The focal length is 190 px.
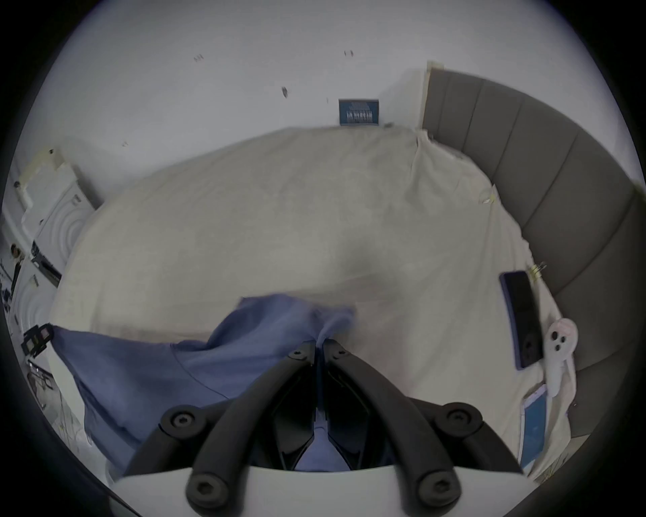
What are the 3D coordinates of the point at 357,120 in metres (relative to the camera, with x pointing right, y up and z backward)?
(0.154, 0.620, -0.704)

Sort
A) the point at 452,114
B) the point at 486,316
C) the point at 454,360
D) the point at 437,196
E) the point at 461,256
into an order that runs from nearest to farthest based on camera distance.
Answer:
1. the point at 454,360
2. the point at 486,316
3. the point at 461,256
4. the point at 437,196
5. the point at 452,114

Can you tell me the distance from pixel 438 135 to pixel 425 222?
0.500 metres

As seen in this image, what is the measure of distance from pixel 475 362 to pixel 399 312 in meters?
0.132

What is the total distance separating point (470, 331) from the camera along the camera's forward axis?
0.639 feet

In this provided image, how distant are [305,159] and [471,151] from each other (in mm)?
480

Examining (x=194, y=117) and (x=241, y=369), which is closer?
(x=241, y=369)

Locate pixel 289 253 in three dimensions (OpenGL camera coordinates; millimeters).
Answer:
(-52, 8, -292)

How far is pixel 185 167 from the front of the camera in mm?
609

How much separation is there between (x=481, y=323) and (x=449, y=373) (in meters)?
0.088

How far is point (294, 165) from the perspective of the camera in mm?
461

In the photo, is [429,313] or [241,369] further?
[429,313]

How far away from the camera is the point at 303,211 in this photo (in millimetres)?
344

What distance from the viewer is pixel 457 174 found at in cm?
37.4

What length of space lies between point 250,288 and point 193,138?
92.6 centimetres

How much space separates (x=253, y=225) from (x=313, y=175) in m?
0.189

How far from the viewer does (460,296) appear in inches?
8.73

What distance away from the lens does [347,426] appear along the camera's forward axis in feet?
0.225

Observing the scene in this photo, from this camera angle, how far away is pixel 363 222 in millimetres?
314

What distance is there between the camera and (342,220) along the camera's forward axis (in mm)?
320

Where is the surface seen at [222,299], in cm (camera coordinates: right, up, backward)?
(-15.0, -6.0, -25.5)

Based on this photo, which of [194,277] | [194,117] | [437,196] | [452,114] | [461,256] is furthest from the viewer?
[194,117]
